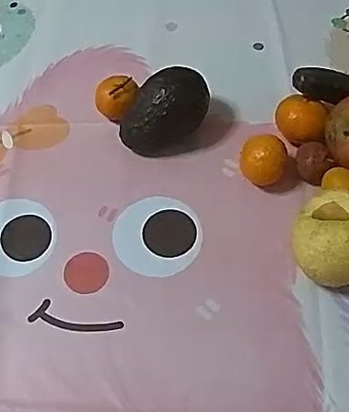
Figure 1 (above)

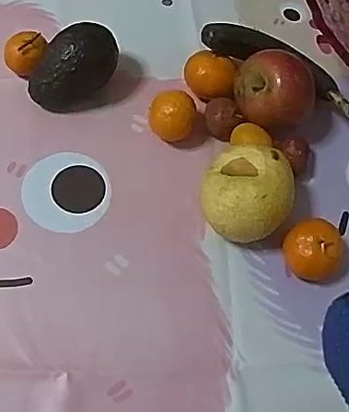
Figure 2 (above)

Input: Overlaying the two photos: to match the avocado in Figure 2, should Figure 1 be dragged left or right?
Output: Left.
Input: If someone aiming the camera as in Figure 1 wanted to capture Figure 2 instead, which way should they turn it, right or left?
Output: Right.
